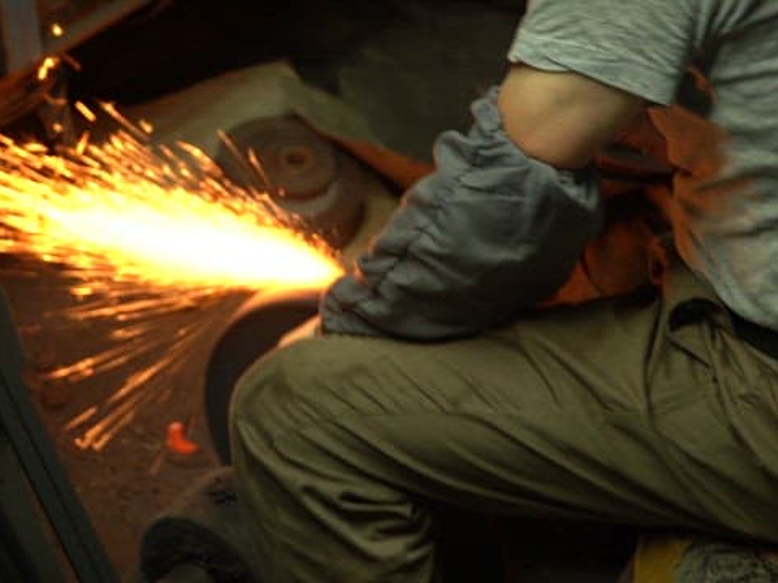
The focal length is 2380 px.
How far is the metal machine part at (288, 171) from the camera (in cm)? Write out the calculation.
Edges: (228, 129), (363, 220)
Physical size ≈ 19.5 cm
Size in the image = √((363 − 228)² + (220 − 129)²) = 163 px
Distance = focal length × physical size / size in the image = 2380 × 19.5 / 163 = 284.7 cm
